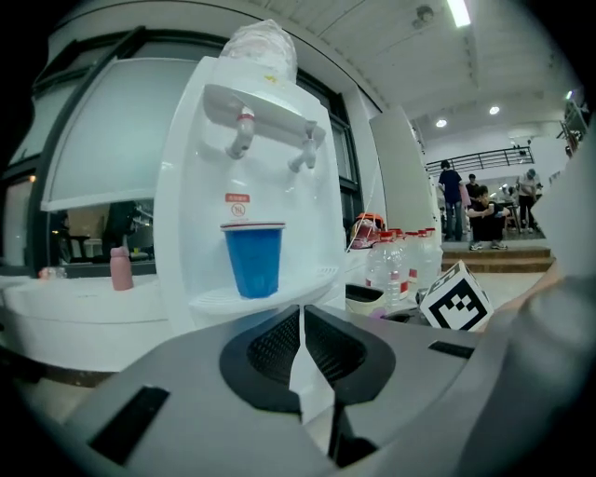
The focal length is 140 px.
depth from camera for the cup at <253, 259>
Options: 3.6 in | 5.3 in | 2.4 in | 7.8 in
5.3 in
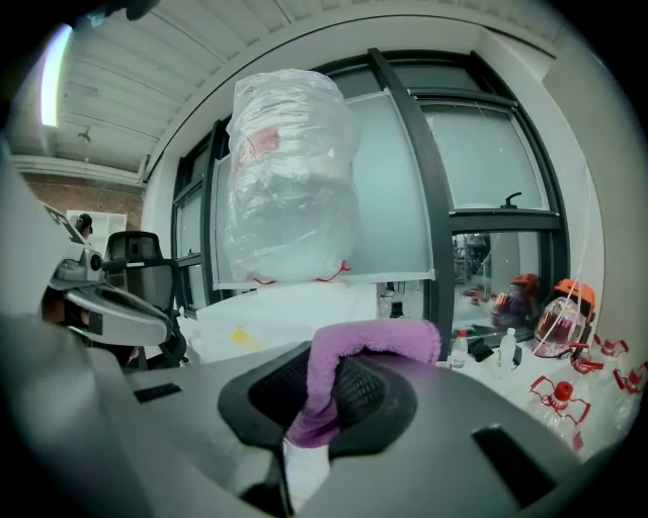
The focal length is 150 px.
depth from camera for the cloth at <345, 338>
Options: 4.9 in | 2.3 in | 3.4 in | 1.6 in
3.4 in
